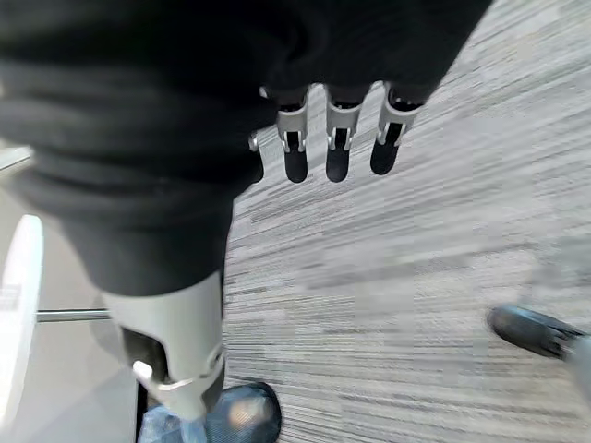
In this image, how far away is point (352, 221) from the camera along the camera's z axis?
0.725 m

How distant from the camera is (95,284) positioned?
0.202ft

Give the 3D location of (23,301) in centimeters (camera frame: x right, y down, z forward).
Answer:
(-53.9, 13.4, 59.2)

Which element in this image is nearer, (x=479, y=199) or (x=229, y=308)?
(x=479, y=199)

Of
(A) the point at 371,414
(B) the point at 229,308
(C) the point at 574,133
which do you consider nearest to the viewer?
(C) the point at 574,133

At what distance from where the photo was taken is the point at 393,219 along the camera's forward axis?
65.6 centimetres

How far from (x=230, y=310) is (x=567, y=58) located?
1024 mm

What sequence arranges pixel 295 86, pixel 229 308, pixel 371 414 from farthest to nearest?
1. pixel 229 308
2. pixel 371 414
3. pixel 295 86

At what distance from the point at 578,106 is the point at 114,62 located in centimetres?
70.1

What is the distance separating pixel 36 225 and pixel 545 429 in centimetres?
111.5

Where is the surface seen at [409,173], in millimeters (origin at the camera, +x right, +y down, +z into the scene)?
(280, -142, 644)

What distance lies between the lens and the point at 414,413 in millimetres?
584

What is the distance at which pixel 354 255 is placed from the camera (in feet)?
2.337

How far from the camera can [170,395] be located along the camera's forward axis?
0.092 meters

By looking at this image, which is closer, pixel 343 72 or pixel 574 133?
pixel 343 72

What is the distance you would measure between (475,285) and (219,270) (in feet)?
1.995

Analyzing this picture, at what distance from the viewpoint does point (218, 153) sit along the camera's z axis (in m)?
0.050

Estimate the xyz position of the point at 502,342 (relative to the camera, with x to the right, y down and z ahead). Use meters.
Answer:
(0.383, 0.185, 0.506)

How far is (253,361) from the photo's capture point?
0.895 metres

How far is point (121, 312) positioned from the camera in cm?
6.3

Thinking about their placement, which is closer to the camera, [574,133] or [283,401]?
[574,133]

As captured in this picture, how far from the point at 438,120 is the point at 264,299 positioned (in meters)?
0.654

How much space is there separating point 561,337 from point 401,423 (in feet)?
1.093
